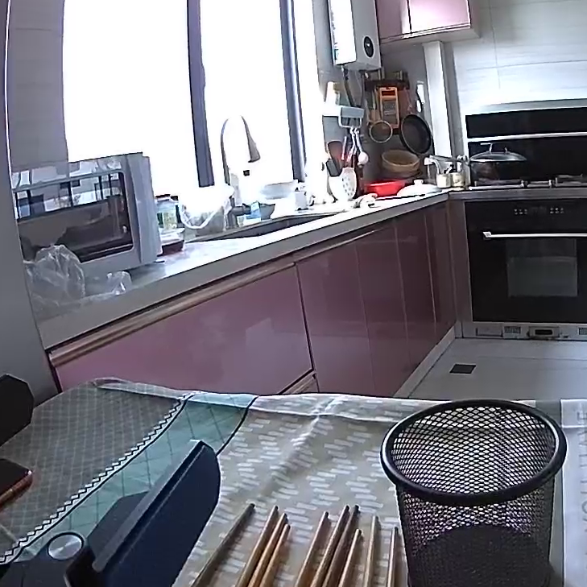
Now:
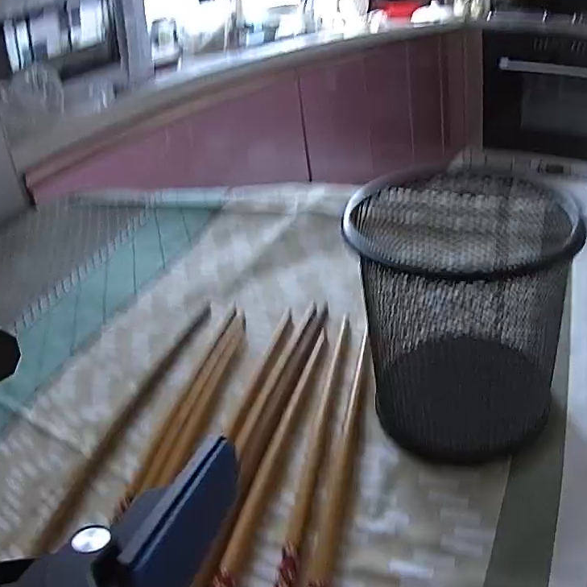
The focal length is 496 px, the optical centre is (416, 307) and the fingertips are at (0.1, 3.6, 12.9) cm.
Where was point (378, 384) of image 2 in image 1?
[409, 569]
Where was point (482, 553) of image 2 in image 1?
out of view
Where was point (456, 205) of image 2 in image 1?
[465, 431]
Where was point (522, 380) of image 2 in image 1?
[525, 561]
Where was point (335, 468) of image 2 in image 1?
out of view
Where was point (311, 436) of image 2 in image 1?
out of view
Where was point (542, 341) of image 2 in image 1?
[538, 530]
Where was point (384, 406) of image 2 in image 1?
[415, 586]
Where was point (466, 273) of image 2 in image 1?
[476, 492]
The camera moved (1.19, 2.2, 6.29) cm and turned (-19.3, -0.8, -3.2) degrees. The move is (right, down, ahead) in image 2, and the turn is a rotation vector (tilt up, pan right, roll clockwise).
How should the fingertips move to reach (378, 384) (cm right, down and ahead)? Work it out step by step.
In image 1: (409, 569)
Lens distortion: large, but it has little effect on this depth
With the camera's turn undone = (409, 569) rotated by (19.3, 0.8, 3.2) degrees = (408, 381)
Parallax in x = 408 - 378 = 30 px
Pixels from centre = 408 - 416 = -8 px
Depth = (focal length * move right - pixels from centre * move ahead) / parallax = (496 * 1.19 - (-8) * 6.29) / 30 = (590.24 - (-50.32)) / 30 = 640.56 / 30 = 21.4 cm
Right of the camera = (x - centre x) * depth / focal length = (378 - 416) * 21.4 / 496 = -1.6 cm
Down from the camera = (y - centre y) * depth / focal length = (384 - 307) * 21.4 / 496 = 3.3 cm
From the fingertips = (right, down, depth) - fingertips = (-1.6, 3.3, 21.4) - (0.1, 3.6, 12.9) = (-1.7, -0.3, 8.5) cm
Is that point where the fingertips would close? no
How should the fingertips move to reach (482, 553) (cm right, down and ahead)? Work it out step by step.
In image 1: out of view, so can't triangulate
Estimated depth ~ 16.5 cm
Right of the camera ~ 2.4 cm
Down from the camera ~ 9.1 cm
From the fingertips = (right, down, depth) - fingertips = (2.4, 9.1, 16.5) - (0.1, 3.6, 12.9) = (2.3, 5.5, 3.6) cm
Is that point where the fingertips would close? no
